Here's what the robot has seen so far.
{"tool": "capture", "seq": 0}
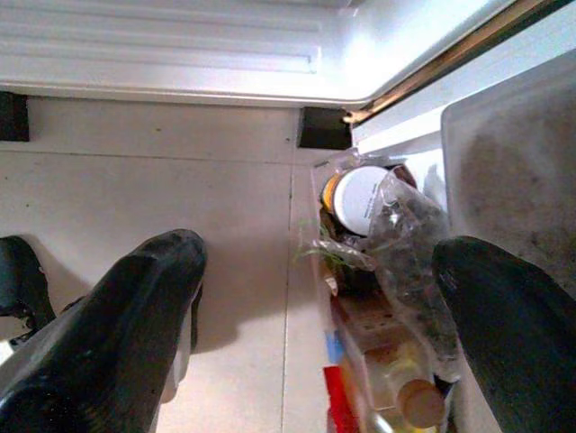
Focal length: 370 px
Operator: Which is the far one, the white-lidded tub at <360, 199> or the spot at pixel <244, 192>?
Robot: The spot at pixel <244, 192>.
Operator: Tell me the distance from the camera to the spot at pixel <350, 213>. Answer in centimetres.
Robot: 36.8 centimeters.
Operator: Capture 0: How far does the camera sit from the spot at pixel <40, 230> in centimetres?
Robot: 59.5 centimeters.
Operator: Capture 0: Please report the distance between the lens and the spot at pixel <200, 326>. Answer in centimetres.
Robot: 63.5 centimeters.
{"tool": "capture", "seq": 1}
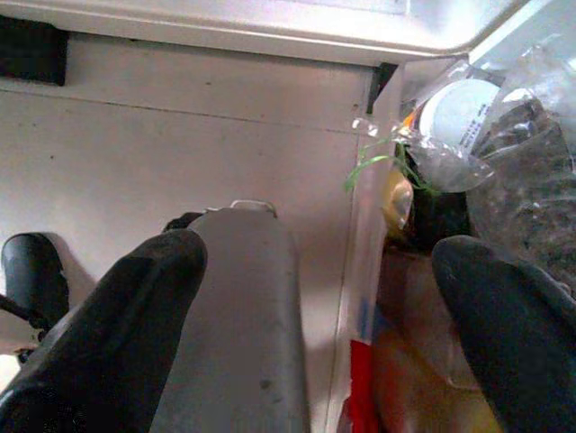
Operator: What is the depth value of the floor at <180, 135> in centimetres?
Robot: 50.9 centimeters.
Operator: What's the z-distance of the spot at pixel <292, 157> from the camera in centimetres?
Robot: 51.8 centimeters.
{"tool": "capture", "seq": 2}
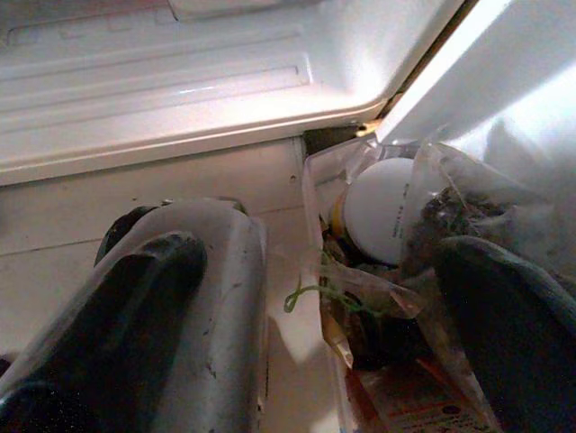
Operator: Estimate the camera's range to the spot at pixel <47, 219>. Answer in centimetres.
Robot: 45.1 centimeters.
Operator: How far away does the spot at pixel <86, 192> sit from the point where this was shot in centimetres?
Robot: 44.9 centimeters.
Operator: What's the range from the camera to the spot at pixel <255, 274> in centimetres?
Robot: 12.0 centimeters.
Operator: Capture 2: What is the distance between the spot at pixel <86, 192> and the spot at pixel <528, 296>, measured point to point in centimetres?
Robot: 48.4 centimeters.
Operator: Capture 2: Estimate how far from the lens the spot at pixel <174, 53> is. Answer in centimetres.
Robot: 36.5 centimeters.
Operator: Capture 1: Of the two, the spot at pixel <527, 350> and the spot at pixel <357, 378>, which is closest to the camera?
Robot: The spot at pixel <527, 350>.
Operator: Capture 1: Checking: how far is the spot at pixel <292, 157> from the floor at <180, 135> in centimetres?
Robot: 15.9 centimeters.
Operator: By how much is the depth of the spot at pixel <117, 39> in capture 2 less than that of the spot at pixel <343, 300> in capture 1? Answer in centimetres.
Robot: 16.5 centimeters.
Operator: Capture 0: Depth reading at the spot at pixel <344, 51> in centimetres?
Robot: 49.6 centimeters.
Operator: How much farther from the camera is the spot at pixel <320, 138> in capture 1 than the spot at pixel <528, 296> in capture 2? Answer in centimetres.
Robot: 44.8 centimeters.
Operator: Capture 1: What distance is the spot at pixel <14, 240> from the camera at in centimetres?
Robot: 49.1 centimeters.
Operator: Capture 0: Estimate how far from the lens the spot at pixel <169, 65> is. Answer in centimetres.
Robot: 49.4 centimeters.
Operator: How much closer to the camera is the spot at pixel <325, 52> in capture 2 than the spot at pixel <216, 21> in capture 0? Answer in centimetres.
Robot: 10.5 centimeters.
